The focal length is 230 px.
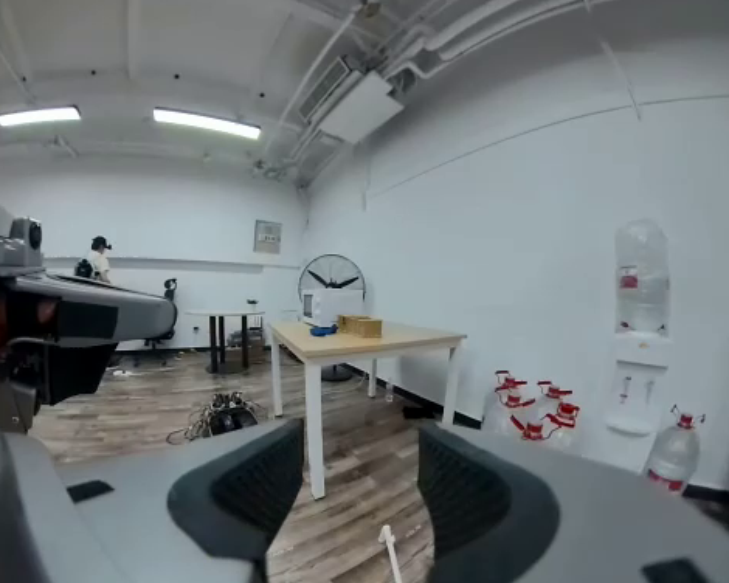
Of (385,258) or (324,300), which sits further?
(385,258)

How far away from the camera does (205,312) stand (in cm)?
228.4

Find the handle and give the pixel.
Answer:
[397, 582]

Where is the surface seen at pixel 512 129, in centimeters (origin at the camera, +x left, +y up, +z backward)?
(-104.6, 117.3, -134.4)

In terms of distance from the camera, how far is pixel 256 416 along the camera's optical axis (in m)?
1.59

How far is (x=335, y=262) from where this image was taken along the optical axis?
257.8 cm

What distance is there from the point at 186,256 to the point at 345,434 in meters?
3.32

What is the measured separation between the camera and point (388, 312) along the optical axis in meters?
2.32

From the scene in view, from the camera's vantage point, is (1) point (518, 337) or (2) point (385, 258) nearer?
(1) point (518, 337)

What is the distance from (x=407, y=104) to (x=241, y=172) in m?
2.77

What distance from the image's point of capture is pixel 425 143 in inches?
78.98

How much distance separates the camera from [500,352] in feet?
4.60

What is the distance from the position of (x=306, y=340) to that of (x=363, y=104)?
2244mm

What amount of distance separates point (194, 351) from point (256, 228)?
2.19m

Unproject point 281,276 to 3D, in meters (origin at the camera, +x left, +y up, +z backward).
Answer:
(1.425, 0.262, -3.917)

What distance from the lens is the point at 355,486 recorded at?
95.7 centimetres

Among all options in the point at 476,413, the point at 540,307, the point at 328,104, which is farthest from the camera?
the point at 328,104

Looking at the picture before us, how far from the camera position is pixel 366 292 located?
2630mm
